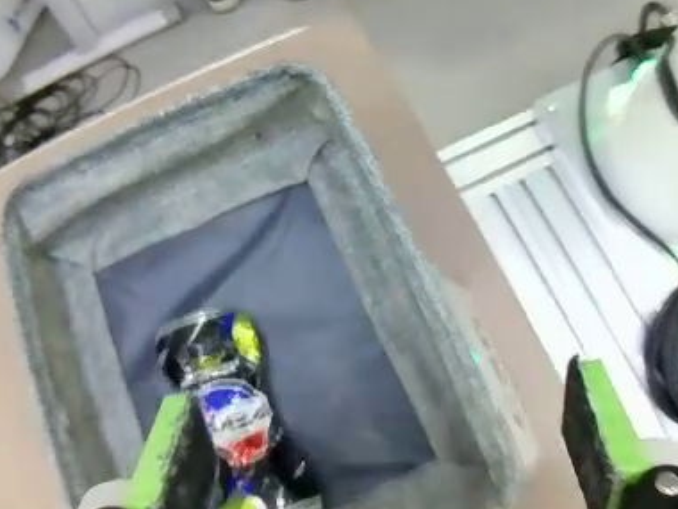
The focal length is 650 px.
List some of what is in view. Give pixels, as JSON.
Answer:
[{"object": "basket", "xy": [400, 284]}]

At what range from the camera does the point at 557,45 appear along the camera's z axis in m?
1.454

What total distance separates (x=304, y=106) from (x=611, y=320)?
12.52 inches

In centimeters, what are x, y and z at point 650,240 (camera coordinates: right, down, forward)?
(27.3, -1.0, 52.4)

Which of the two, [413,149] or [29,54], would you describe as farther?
[29,54]

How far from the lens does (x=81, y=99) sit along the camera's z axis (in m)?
1.542

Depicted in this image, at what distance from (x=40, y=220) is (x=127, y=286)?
2.86 inches

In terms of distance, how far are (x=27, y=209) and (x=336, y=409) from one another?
225mm

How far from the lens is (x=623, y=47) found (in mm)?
568

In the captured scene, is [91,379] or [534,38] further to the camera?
[534,38]

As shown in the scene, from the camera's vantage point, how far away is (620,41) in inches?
22.46

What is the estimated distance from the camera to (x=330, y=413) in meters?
0.377

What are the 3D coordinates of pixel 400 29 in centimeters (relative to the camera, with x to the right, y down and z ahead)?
(14.9, -54.8, 151.0)

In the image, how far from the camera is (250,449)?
334 mm

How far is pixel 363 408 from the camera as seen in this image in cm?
37.6

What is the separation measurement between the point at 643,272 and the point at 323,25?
340mm

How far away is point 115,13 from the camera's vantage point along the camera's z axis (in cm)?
152.5
